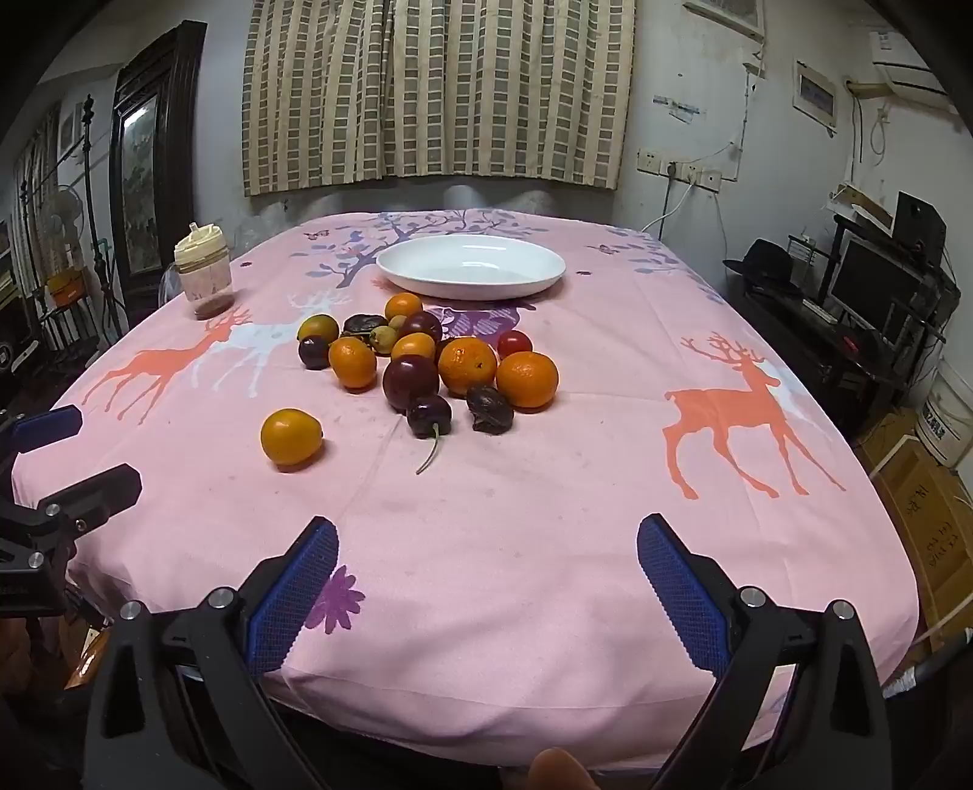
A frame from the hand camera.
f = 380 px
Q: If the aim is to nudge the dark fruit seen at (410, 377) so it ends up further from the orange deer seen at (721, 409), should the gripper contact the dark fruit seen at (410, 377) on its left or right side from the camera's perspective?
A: Right
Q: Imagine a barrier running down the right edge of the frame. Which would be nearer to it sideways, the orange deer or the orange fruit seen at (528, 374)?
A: The orange deer
